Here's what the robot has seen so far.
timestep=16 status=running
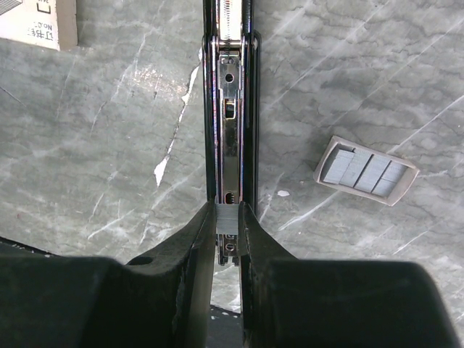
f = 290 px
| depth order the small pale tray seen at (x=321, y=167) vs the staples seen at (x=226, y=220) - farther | the small pale tray |
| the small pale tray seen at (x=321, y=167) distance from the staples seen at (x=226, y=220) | 7.0 centimetres |
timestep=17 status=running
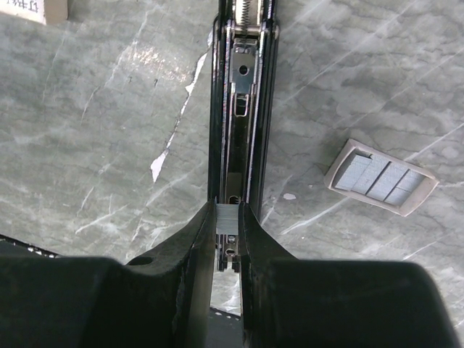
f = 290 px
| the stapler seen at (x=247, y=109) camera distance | 13.9 centimetres |
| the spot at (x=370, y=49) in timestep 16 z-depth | 15.8 centimetres |
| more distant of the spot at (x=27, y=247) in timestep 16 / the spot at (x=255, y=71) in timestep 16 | the spot at (x=27, y=247) in timestep 16 |
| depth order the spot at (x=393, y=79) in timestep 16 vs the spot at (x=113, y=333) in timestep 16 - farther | the spot at (x=393, y=79) in timestep 16 |
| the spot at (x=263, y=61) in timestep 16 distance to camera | 16.3 centimetres |
